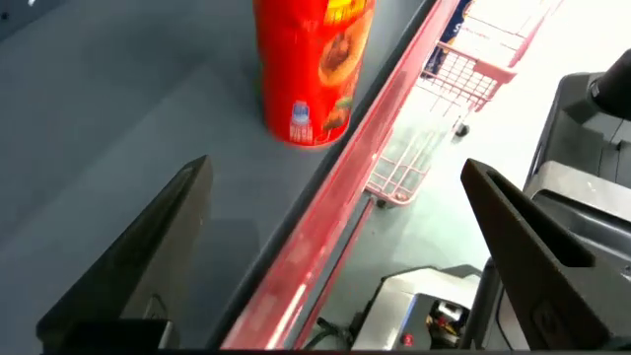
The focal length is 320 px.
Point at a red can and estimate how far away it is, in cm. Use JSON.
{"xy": [312, 31], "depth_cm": 15.9}
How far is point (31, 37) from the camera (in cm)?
27.4
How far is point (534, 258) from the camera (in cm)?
8.6
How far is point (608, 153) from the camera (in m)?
0.434
